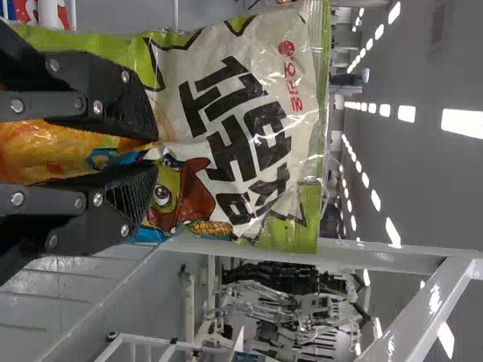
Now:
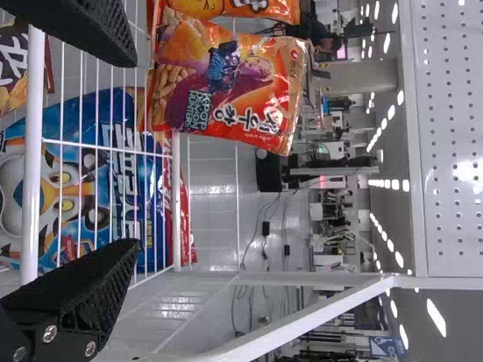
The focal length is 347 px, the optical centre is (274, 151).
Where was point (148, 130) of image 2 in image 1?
out of view
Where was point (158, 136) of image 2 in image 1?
out of view
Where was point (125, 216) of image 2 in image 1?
out of view
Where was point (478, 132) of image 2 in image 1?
out of view
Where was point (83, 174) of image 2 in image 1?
out of view
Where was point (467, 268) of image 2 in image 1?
out of view
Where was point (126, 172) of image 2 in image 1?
out of view
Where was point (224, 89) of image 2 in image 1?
out of view
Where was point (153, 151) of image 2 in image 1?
out of view
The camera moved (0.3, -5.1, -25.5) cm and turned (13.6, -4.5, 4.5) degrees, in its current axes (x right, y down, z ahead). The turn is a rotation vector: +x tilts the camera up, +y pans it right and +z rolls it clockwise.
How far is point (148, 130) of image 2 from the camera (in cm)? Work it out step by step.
Match in image 1: out of view, so can't triangulate
Estimated depth: about 47.3 cm
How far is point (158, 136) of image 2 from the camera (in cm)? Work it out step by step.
Match in image 1: out of view, so can't triangulate
Estimated depth: about 49.8 cm
